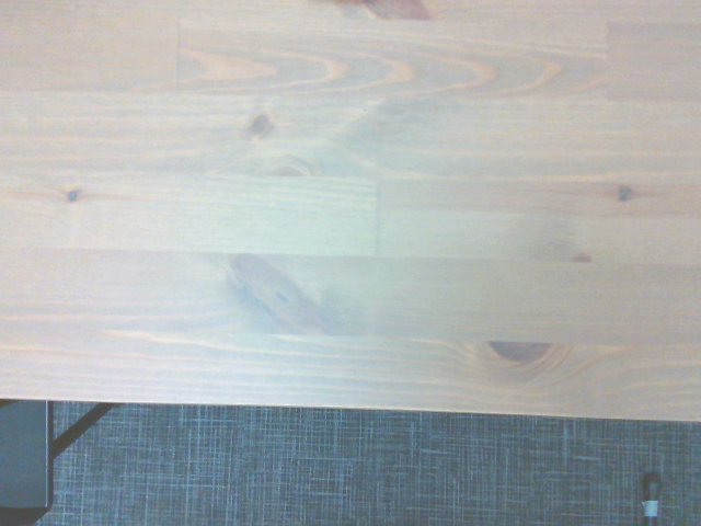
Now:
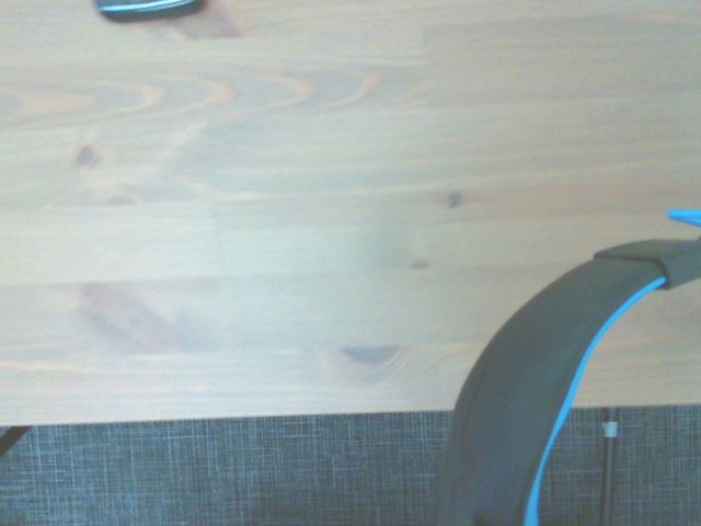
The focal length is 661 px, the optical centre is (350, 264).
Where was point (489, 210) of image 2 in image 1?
[657, 208]
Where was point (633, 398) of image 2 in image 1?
out of view
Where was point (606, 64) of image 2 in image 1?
out of view
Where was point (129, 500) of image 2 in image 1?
out of view
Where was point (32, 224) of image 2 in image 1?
[192, 189]
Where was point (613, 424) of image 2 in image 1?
[655, 504]
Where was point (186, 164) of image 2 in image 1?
[354, 142]
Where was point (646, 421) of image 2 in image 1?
[688, 502]
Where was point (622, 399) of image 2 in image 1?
out of view
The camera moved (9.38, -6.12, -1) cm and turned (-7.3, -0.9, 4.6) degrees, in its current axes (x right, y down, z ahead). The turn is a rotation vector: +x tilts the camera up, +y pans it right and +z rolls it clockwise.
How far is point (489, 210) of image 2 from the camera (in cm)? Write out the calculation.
Match in image 1: (657, 208)
Lens distortion: small
Corrected for the turn = (657, 208) rotated by (7.3, 0.9, -4.6) degrees = (667, 95)
Parallax in x = 667 − 489 = 178 px
Pixels from centre = 667 − 350 = 317 px
Depth = (focal length × move right − pixels from centre × move ahead) ÷ parallax = (661 × 9.38 − 317 × (-1)) ÷ 178 = (6200.18 − (-317)) ÷ 178 = 6517.18 ÷ 178 = 36.6 cm
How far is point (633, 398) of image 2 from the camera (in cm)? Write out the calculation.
Match in image 1: out of view, so can't triangulate
Estimated depth ≈ 37.9 cm
